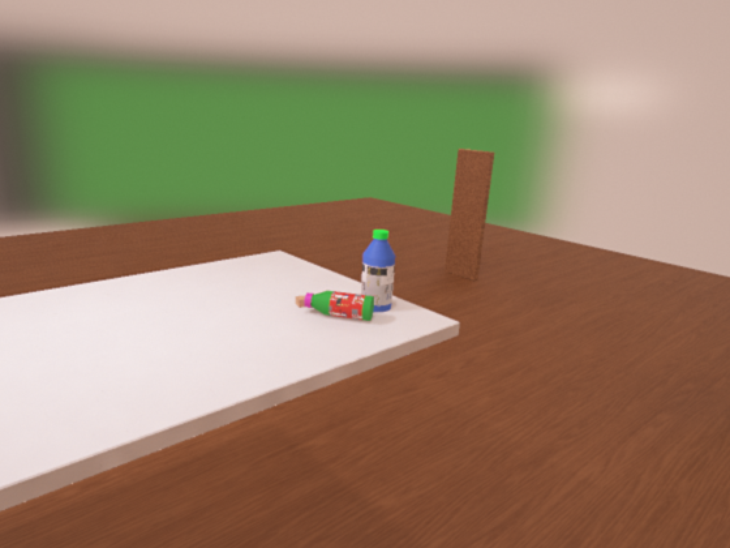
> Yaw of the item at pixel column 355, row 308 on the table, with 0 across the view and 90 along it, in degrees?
About 11°
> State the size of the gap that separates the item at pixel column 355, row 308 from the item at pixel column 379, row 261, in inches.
About 0.8 in
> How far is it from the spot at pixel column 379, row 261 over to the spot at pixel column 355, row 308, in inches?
About 4.3 in
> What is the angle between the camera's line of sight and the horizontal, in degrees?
About 18°
